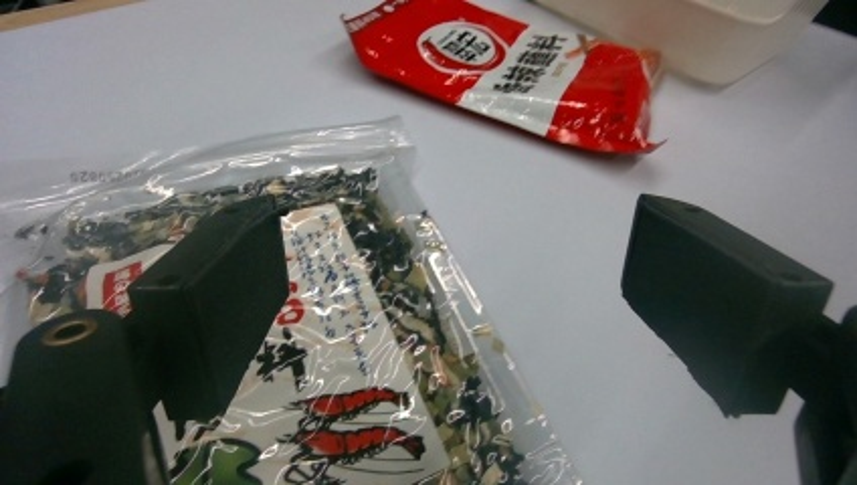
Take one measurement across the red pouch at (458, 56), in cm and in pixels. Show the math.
Real size ≈ 20.2 cm
Endpoints: (346, 26), (646, 108)
Size in the image = sqrt((646 - 346)^2 + (108 - 26)^2) = 311 px
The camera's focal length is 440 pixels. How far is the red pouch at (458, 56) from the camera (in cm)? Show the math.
Distance from the camera = focal length * real size / size in the image = 440 * 20.2 / 311 = 28.6 cm
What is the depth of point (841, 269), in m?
0.22
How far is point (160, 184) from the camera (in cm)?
20.4
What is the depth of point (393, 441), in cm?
13.9
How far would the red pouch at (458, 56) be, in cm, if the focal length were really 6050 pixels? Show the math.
Distance from the camera = focal length * real size / size in the image = 6050 * 20.2 / 311 = 393.0 cm
